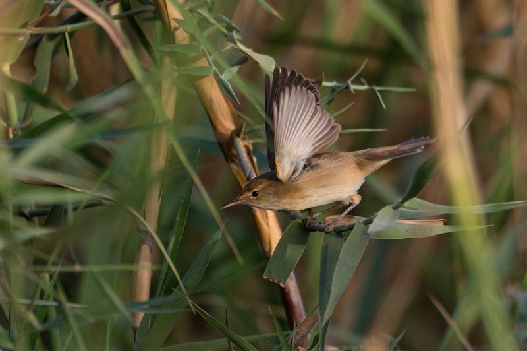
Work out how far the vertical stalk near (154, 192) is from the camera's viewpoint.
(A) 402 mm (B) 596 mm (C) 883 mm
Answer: (B) 596 mm
